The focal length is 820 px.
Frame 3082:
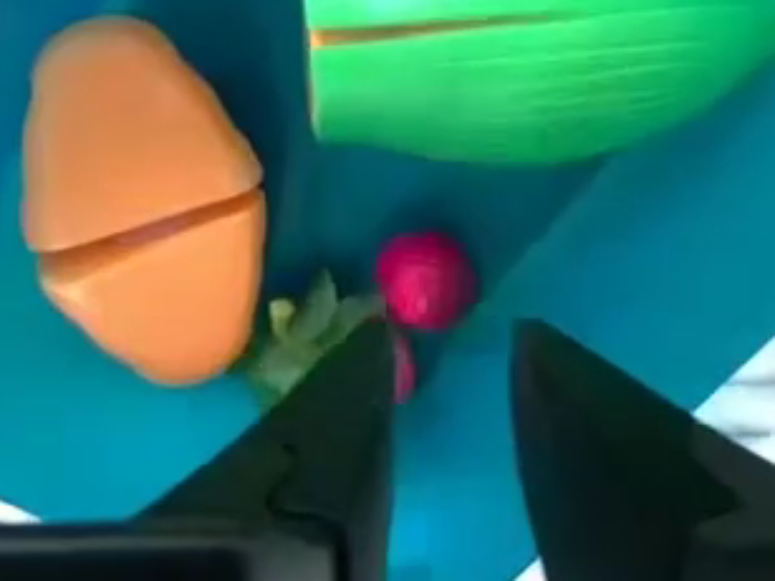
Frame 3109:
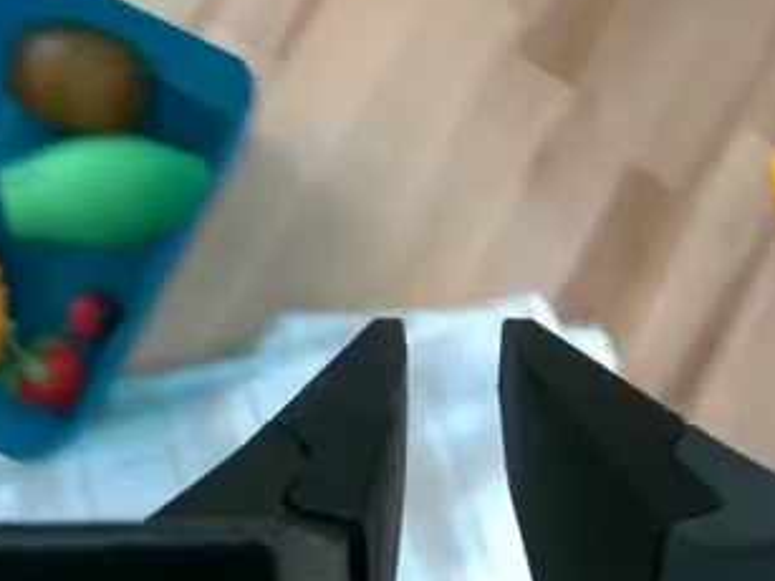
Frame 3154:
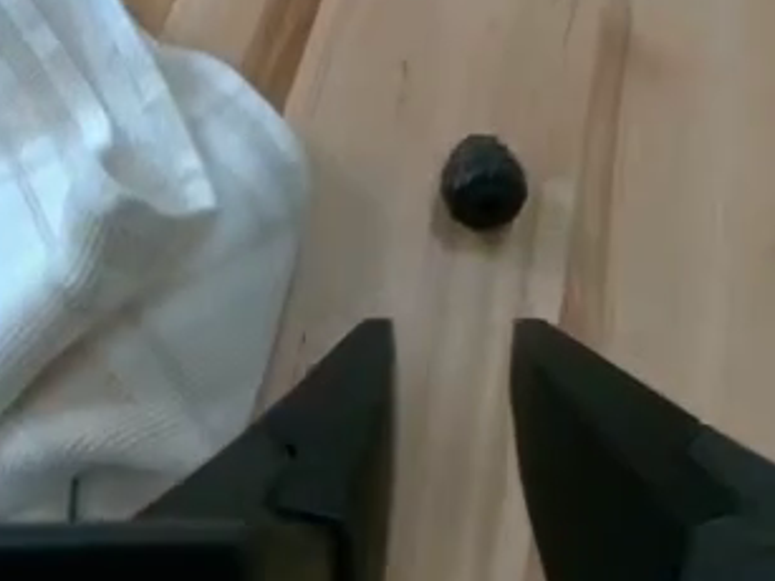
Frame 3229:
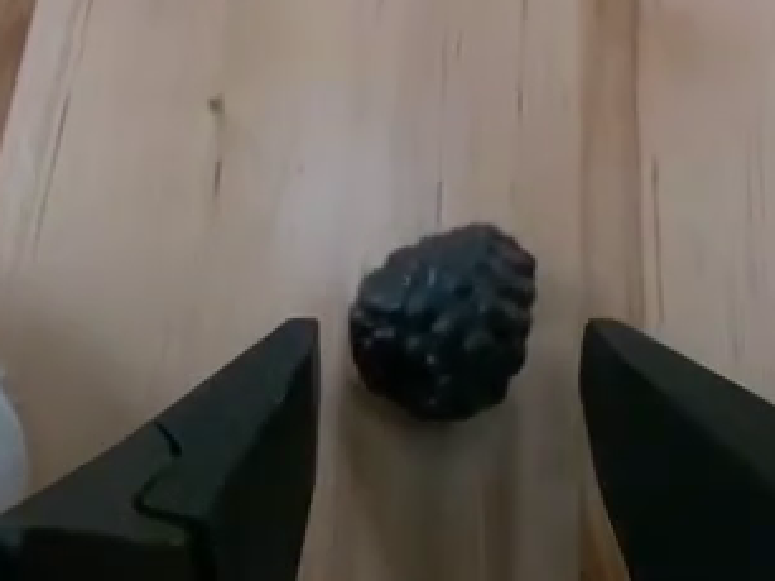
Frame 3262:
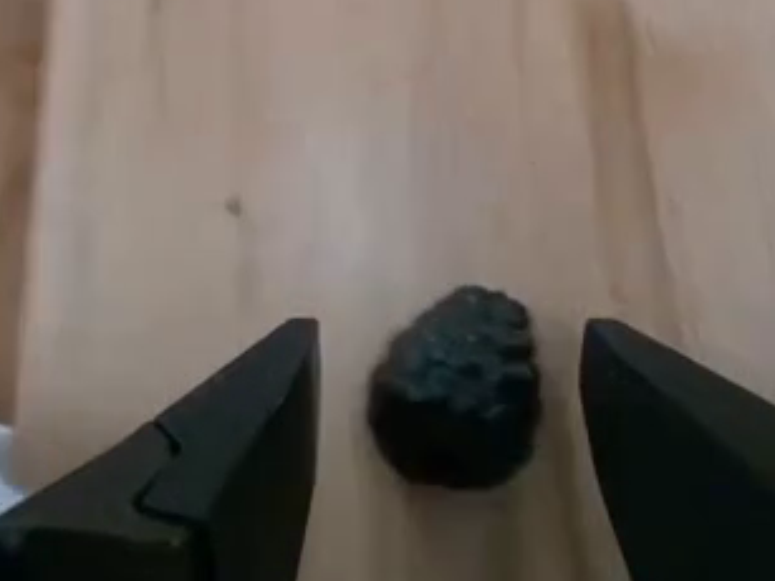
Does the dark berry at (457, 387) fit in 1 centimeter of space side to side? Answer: nope
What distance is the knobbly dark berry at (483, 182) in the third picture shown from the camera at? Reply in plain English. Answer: Approximately 21.7 centimeters.
